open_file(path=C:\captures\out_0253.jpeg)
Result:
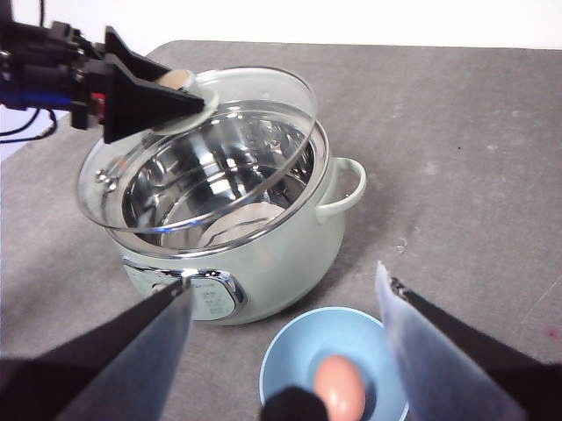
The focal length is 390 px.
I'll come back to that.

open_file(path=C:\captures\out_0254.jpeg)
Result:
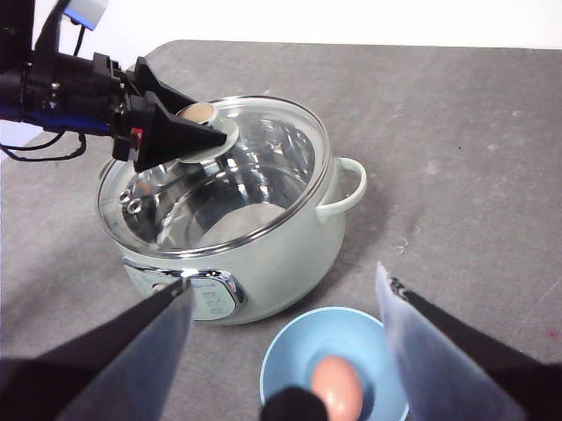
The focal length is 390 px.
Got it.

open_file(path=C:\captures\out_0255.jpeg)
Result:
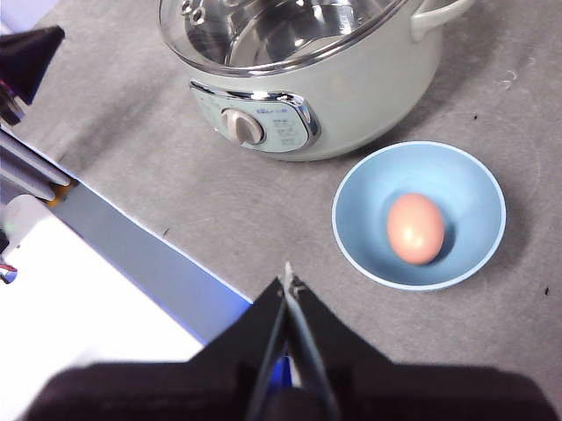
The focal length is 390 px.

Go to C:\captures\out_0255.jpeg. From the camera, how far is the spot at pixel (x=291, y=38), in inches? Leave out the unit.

17.8

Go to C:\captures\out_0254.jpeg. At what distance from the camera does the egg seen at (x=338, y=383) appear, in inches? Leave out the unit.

12.8

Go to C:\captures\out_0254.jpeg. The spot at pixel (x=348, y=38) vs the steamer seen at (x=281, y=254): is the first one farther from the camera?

Yes

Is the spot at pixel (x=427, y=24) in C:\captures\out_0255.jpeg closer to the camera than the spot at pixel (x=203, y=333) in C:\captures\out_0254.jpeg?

Yes

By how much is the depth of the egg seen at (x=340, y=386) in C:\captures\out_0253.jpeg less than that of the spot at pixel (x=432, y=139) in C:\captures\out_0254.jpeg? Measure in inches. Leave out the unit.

9.5

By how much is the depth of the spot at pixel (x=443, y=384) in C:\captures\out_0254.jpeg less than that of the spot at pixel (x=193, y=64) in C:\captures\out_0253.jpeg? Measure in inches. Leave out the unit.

32.1

